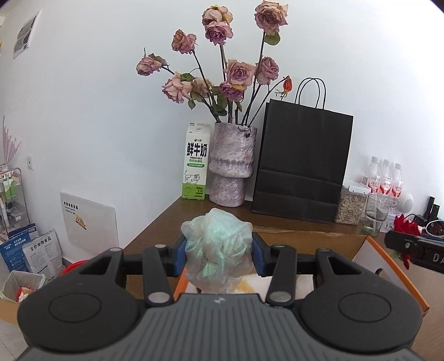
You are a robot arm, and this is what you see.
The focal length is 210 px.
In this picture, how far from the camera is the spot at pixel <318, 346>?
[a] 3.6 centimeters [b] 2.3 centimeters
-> [a]
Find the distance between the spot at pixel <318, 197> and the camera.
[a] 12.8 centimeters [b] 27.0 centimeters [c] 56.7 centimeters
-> [c]
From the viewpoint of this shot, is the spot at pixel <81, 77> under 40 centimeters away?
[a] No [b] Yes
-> [a]
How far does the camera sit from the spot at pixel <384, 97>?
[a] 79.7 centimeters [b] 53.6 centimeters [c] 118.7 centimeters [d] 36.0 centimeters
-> [b]
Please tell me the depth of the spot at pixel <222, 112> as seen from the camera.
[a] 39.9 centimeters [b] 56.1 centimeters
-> [b]
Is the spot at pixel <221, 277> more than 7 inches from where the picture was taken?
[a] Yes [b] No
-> [b]
